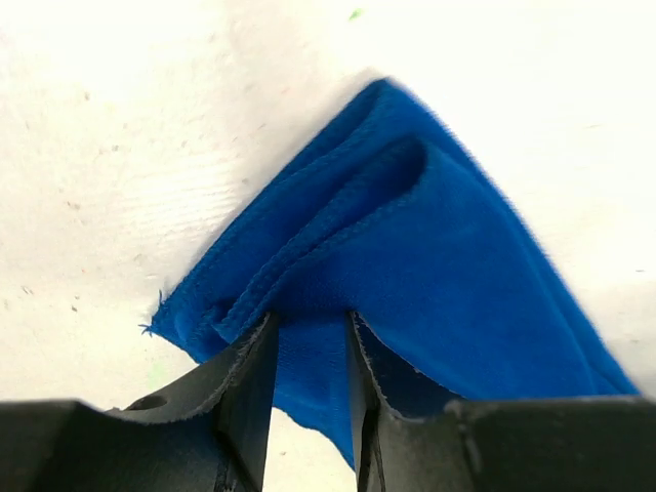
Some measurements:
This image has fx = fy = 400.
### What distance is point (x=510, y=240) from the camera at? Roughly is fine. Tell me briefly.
Somewhere near 16 centimeters.

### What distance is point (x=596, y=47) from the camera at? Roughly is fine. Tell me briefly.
Somewhere near 13 centimeters.

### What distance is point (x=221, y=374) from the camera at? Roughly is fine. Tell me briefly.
Somewhere near 9 centimeters.

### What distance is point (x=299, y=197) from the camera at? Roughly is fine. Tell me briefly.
Somewhere near 15 centimeters.

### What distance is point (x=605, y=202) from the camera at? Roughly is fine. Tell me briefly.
Somewhere near 17 centimeters.

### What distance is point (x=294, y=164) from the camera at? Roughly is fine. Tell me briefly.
Somewhere near 14 centimeters.

